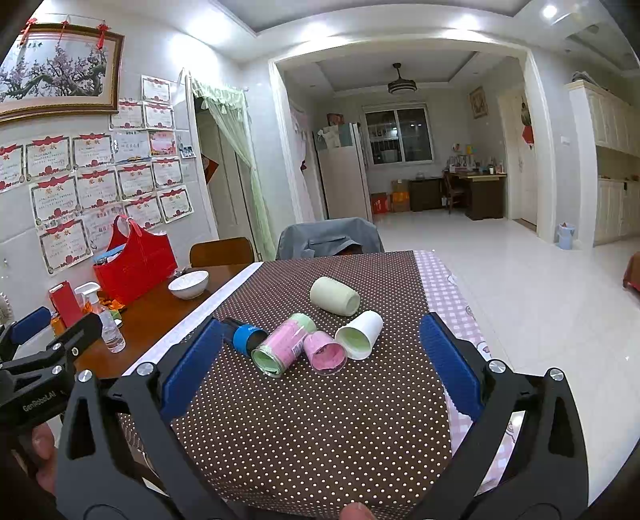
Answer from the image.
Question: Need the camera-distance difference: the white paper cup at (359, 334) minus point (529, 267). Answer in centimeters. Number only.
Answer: -134.6

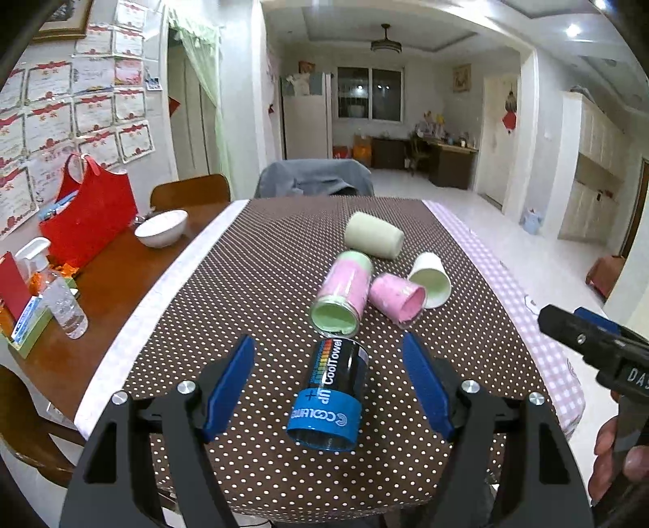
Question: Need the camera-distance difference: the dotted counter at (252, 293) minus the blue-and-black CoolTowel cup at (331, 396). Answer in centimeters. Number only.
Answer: 21.9

